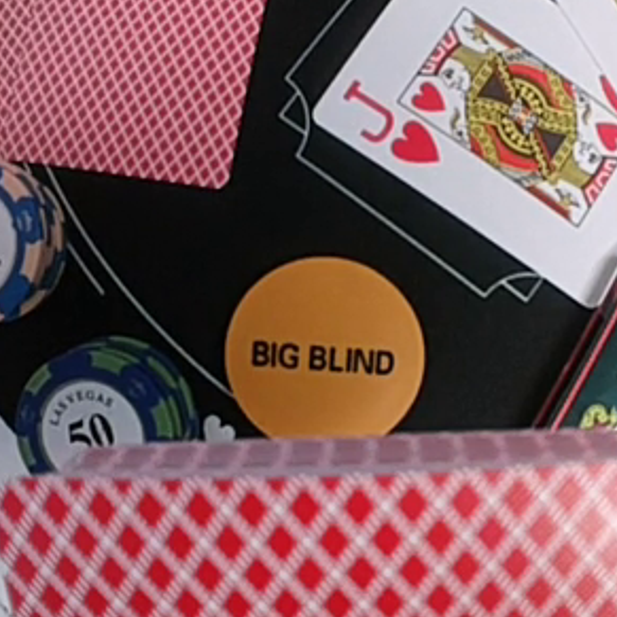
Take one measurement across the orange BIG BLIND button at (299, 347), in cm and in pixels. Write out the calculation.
Actual span ~ 4.8 cm
Edges: (227, 347), (422, 347)
Span in the image = 422 - 227 = 195 px
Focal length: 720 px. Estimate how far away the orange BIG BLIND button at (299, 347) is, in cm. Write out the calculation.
Depth = focal length * actual span / span in the image = 720 * 4.8 / 195 = 17.7 cm
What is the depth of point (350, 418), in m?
0.18
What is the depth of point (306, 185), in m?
0.17
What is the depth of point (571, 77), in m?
0.17
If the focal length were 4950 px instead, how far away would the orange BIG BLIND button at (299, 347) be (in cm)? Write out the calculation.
Depth = focal length * actual span / span in the image = 4950 * 4.8 / 195 = 121.8 cm
